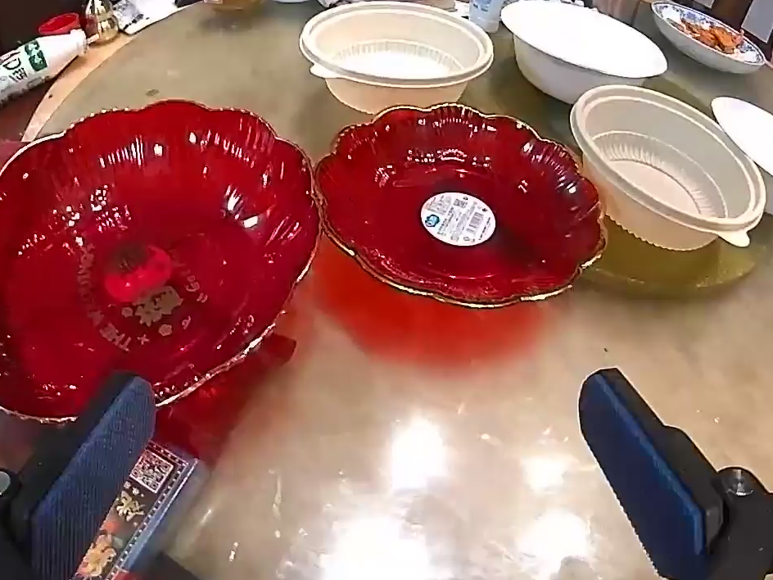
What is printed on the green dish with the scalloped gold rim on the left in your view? The scalloped dish on the left is red, not green, and it has gold-coloured lettering and a design on it.
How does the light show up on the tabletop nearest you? As bright, glaring reflections
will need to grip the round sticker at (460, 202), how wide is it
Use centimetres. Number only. 4.4
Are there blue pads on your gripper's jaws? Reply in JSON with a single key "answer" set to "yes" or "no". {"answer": "yes"}
